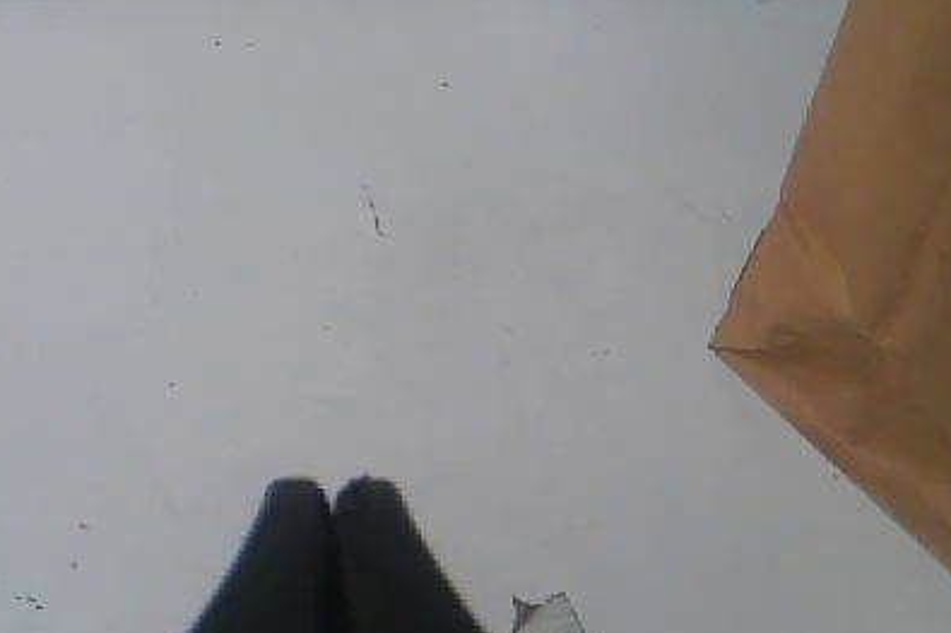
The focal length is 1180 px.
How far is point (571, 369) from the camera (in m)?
0.412
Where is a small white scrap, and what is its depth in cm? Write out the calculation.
Position in the image: (552, 629)
Edges: (511, 626), (583, 626)
Size in pixels = 583 - 511 = 72 px
True size ≈ 1.9 cm
Distance = focal length · true size / size in pixels = 1180 · 1.9 / 72 = 31.1 cm
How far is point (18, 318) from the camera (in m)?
0.430
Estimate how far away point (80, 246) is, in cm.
47.3
